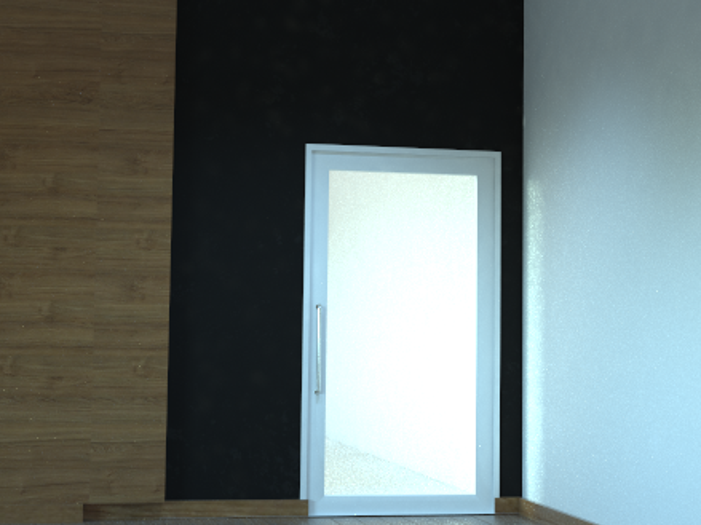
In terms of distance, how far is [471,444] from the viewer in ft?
27.8

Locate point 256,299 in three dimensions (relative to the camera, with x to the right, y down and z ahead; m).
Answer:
(-0.55, 0.21, 8.19)

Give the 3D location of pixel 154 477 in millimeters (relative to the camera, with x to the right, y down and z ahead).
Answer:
(-1096, 1200, 7921)

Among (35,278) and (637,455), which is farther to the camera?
(35,278)

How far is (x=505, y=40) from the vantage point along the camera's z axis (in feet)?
28.2

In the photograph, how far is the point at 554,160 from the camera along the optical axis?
8.07m

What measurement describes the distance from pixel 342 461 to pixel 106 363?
59.0 inches

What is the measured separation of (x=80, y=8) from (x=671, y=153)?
3.43 meters

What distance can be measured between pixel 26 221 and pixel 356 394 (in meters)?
2.15

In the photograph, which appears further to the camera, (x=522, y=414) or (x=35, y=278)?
(x=522, y=414)

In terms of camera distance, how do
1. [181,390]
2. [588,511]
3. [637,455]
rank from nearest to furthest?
[637,455], [588,511], [181,390]

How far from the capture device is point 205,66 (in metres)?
8.18

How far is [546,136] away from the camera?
820cm

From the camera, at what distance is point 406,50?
8.45 metres

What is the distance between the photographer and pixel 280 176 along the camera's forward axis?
8.25 meters

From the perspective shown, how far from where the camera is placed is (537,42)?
27.5ft

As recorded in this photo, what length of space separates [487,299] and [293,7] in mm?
2091

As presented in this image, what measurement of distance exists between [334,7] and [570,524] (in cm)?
326

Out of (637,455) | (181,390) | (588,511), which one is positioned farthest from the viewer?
(181,390)

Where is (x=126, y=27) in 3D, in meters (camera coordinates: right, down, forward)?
(-1.27, -1.34, 7.99)

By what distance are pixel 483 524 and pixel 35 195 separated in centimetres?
311

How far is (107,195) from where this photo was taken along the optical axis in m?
7.93
